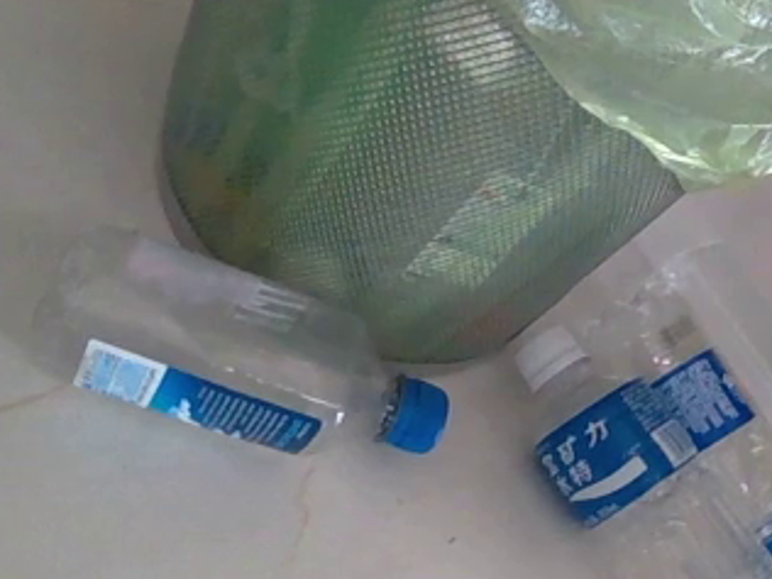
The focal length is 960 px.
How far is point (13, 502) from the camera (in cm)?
33.9
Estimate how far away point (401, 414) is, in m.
0.399
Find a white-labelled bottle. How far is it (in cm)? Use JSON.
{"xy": [152, 326], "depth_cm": 35.0}
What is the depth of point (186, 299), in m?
0.362
